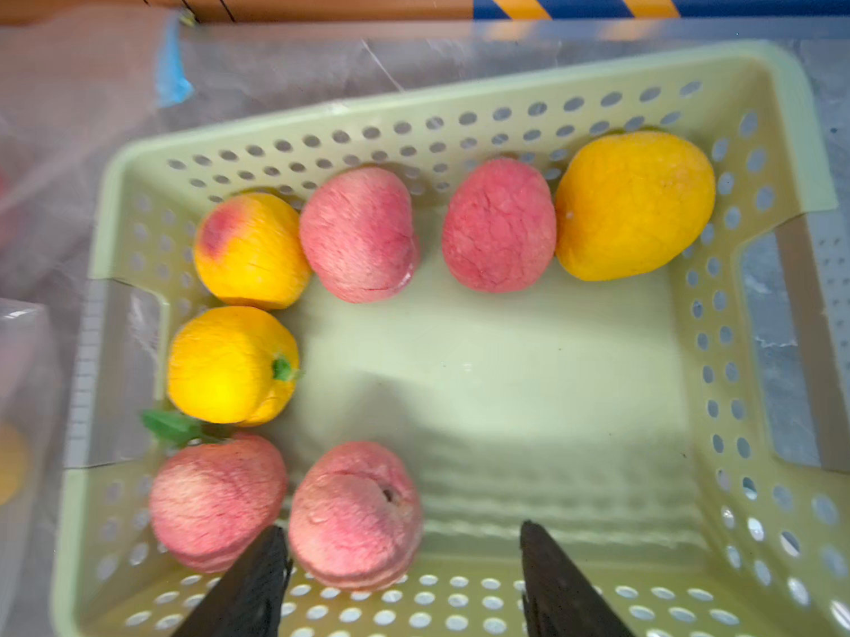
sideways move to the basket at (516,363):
Right 6.2 centimetres
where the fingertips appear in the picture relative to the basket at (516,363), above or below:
Below
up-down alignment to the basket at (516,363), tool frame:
Down 2.1 centimetres
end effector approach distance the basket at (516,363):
11.9 centimetres
